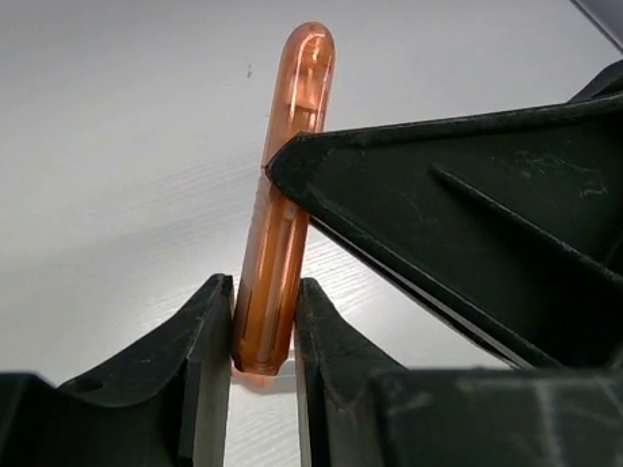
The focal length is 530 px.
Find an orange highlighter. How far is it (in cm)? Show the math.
Pixel: (278, 225)
Edges: (255, 373), (310, 24)
Span in pixels = √((310 - 255)² + (373 - 24)²) = 353 px
True span ≈ 8.2 cm
Depth = focal length · true span / span in pixels = 530 · 8.2 / 353 = 12.3 cm
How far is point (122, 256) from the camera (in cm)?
37.2
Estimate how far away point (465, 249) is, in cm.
11.1
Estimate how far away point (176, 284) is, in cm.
36.9
